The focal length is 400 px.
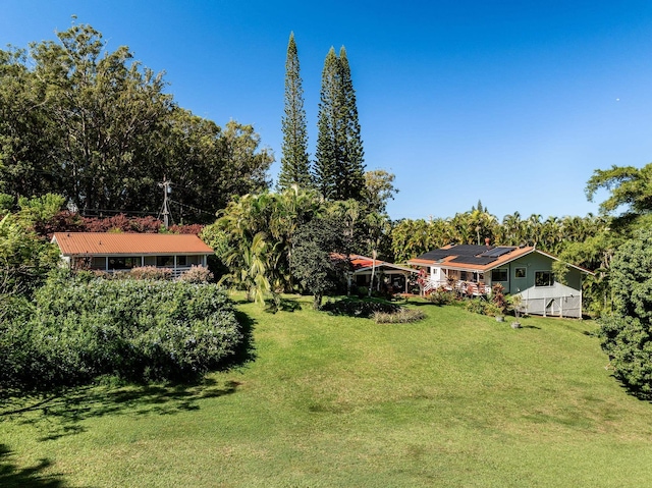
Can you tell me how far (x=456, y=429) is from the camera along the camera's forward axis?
400 inches

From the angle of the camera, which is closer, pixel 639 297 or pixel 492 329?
pixel 639 297

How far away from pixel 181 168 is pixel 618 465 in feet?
154

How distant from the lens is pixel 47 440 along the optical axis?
8.78 m

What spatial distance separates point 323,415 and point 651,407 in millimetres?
11137

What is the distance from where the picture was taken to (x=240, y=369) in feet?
48.2

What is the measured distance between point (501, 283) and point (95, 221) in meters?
31.1

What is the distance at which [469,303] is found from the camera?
2431cm

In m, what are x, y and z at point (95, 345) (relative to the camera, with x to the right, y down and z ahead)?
(-7.63, 3.37, 13.12)

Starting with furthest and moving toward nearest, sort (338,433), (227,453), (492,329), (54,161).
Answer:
(54,161)
(492,329)
(338,433)
(227,453)

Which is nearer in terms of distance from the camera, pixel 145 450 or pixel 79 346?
pixel 145 450

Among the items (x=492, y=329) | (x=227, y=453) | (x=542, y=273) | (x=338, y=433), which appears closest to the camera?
(x=227, y=453)

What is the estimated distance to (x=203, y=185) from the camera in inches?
1887

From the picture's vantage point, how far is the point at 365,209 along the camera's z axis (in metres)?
44.3

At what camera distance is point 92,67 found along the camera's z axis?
39375 mm

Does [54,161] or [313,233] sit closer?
[313,233]

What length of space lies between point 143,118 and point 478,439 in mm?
42704

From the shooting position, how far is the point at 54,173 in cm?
3747

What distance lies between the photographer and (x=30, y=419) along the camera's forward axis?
394 inches

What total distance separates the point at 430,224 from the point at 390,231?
3758mm

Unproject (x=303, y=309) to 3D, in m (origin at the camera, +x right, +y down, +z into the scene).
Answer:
(-1.24, 3.52, 21.41)

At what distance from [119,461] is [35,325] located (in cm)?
865

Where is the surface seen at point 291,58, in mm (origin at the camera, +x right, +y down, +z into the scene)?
(-3735, -20289, 43406)
